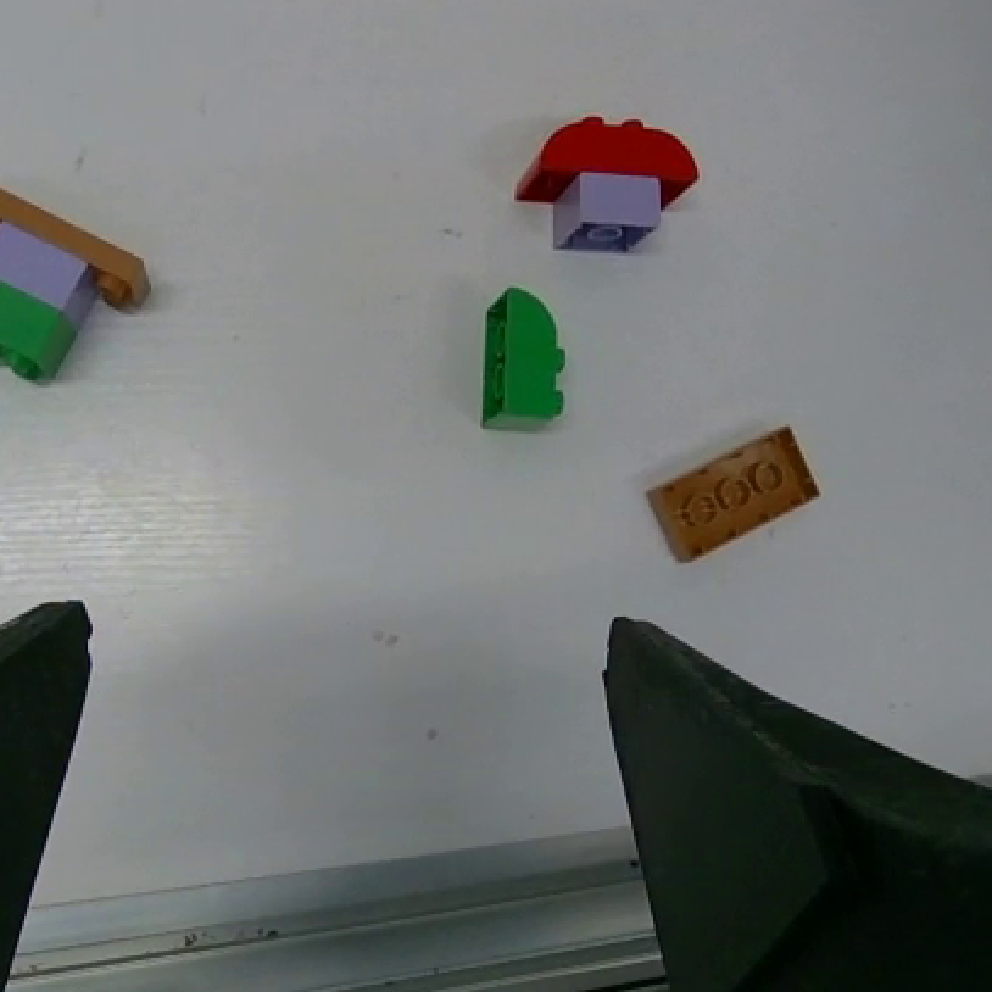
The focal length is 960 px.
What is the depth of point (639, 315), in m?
0.387
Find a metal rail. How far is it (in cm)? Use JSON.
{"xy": [332, 944], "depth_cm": 36.0}
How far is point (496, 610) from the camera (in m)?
0.371
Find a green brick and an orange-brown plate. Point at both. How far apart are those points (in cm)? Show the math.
Green brick: at (520, 359), depth ≈ 34.6 cm
Orange-brown plate: at (734, 493), depth ≈ 38.4 cm
Offset in the image plane ≈ 10.3 cm
Depth offset = 38.4 − 34.6 = 3.8 cm
Distance = √(offset in the image plane² + depth offset²) = √(10.3² + 3.8²) = 11.0 cm
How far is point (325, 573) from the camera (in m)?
0.361
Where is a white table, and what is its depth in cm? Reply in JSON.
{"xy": [332, 54], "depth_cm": 37.4}
